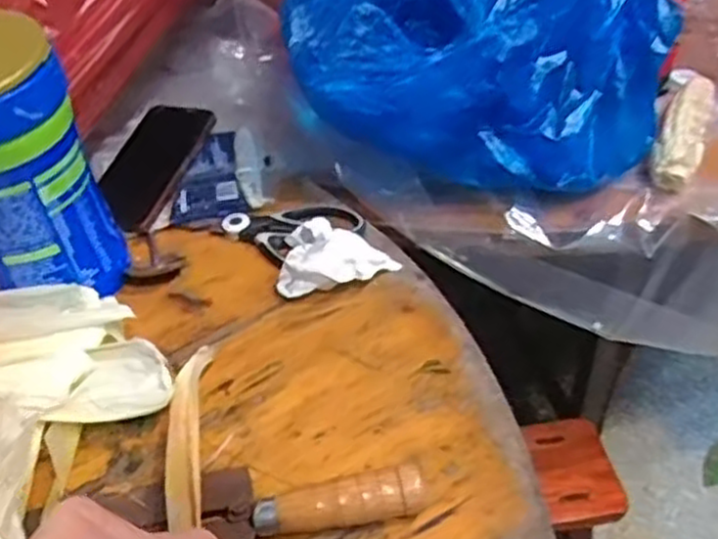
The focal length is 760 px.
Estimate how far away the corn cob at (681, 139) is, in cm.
73.2
